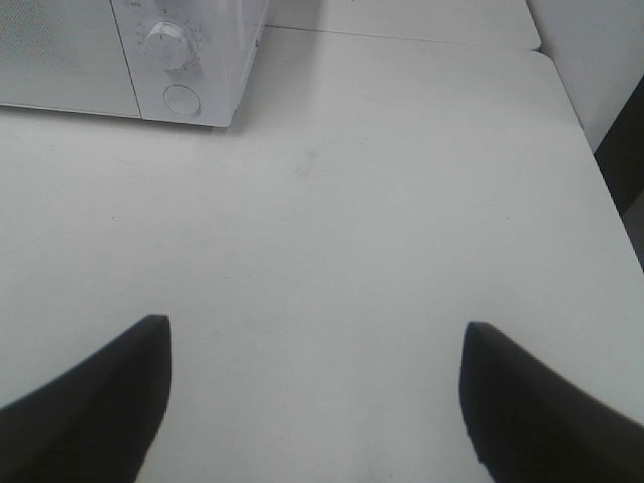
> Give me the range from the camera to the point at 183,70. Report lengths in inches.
18.6 in.
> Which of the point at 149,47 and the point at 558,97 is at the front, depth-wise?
The point at 149,47.
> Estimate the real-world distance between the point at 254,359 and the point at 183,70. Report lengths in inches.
10.8 in.
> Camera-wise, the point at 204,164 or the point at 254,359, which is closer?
The point at 254,359.
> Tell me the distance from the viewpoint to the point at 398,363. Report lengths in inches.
14.8 in.
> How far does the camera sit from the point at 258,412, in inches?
13.7 in.
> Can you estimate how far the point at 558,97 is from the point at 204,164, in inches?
16.7 in.
